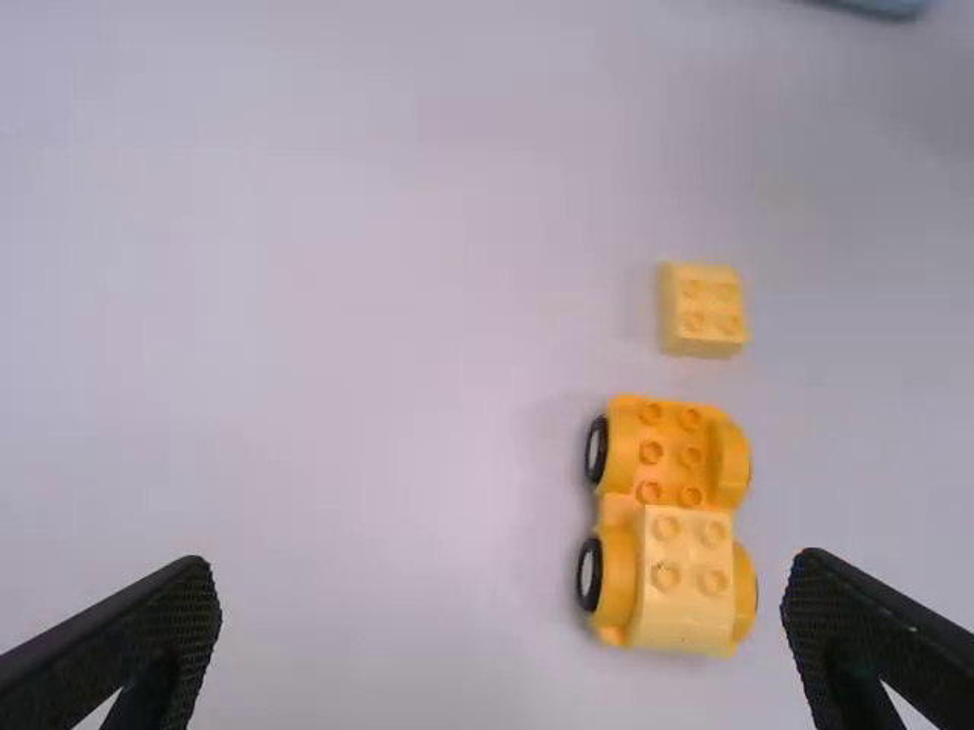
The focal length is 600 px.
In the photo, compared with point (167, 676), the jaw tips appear higher.
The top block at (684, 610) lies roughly 12 cm from the fingertips.
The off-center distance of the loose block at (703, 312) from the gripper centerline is 9 cm right.
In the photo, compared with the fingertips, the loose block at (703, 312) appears higher.
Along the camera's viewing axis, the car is 23 cm out.
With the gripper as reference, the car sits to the right.
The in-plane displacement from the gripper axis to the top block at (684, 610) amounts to 6 cm right and 8 cm down.
